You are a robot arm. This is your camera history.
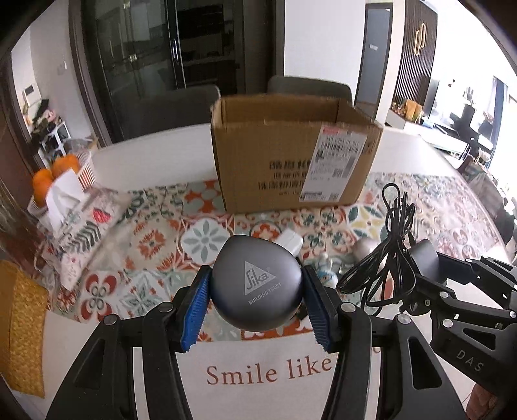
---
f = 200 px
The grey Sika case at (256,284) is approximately 51 millimetres in width.
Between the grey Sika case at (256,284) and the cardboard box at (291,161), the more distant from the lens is the cardboard box.
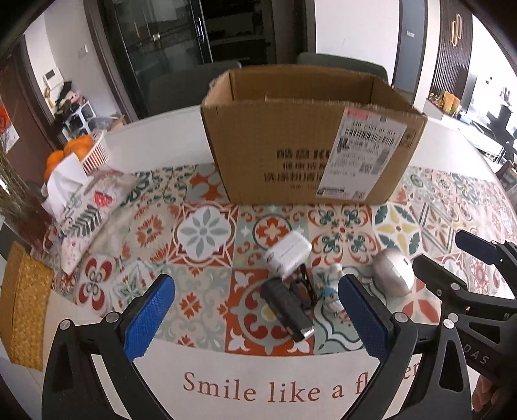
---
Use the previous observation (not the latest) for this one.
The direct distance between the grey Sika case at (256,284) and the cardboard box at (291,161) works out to 186 millimetres.
